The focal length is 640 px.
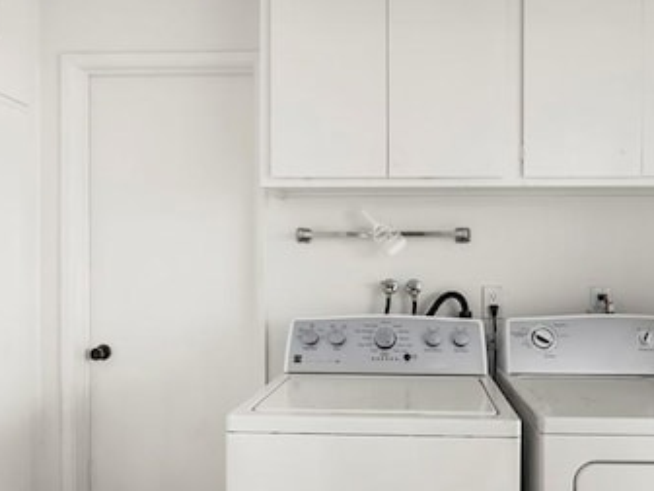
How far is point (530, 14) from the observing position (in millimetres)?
1924

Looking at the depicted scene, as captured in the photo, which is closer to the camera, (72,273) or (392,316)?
(392,316)

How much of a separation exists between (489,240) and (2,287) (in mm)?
1701

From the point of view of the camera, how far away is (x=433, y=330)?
6.57ft

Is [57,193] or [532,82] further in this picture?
[57,193]

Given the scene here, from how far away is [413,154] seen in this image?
1.95 meters

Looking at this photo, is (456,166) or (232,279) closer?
(456,166)

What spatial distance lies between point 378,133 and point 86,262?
1306 millimetres

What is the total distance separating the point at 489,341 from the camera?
218cm

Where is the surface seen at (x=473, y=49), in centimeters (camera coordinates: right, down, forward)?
(45, -58, 194)

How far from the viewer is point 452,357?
6.40 ft

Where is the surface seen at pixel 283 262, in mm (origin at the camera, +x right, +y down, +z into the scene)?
(-152, 65, 2354)

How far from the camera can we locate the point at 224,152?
2542 millimetres

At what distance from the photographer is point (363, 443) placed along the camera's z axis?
1287 millimetres

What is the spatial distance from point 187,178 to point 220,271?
38 centimetres

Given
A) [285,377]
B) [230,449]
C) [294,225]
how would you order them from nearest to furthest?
1. [230,449]
2. [285,377]
3. [294,225]

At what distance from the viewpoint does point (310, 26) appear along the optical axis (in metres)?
2.01

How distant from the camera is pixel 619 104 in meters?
1.87

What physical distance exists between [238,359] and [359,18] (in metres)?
1.30

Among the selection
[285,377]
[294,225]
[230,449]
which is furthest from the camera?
[294,225]

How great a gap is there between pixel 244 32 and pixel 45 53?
753mm

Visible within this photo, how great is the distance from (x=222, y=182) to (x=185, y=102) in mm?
342

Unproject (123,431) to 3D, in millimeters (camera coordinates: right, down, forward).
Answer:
(-782, 728, 2526)
